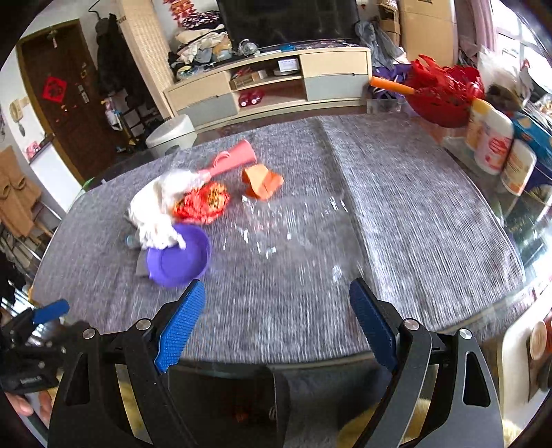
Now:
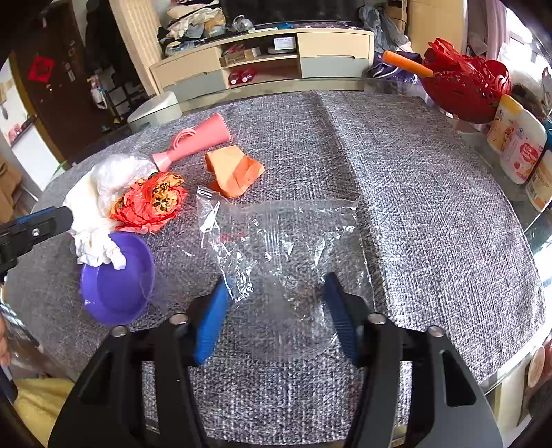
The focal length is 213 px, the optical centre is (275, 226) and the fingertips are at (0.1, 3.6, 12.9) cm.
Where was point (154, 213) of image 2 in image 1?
[209, 210]
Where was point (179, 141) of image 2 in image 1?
[217, 161]
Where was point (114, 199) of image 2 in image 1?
[174, 200]
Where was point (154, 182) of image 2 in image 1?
[207, 188]
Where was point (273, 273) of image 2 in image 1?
[293, 243]
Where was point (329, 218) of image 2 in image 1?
[328, 208]
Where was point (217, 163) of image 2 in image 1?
[251, 176]
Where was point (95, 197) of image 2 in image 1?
[158, 199]
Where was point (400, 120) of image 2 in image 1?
[384, 135]
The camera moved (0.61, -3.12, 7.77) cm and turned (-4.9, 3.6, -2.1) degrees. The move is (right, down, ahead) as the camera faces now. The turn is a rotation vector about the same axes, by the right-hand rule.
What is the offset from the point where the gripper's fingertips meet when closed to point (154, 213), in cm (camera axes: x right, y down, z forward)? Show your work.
In image 1: (209, 210)
Lens distortion: too large to triangulate
Depth: about 14.6 cm
Right of the camera: about -9.4 cm
Down from the camera: about -1.0 cm
From the fingertips = (right, down, depth) - fingertips = (-9.4, -1.0, 14.6) - (0.1, 3.6, 12.9) = (-9.5, -4.6, 1.7) cm
Is that point where the fingertips would close? no
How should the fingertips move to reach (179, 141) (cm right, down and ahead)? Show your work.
In image 1: (217, 161)
Lens distortion: too large to triangulate
Depth: about 20.3 cm
Right of the camera: about -10.6 cm
Down from the camera: about -9.3 cm
From the fingertips = (right, down, depth) - fingertips = (-10.6, -9.3, 20.3) - (0.1, 3.6, 12.9) = (-10.7, -12.9, 7.4) cm
Is that point where the fingertips would close? no
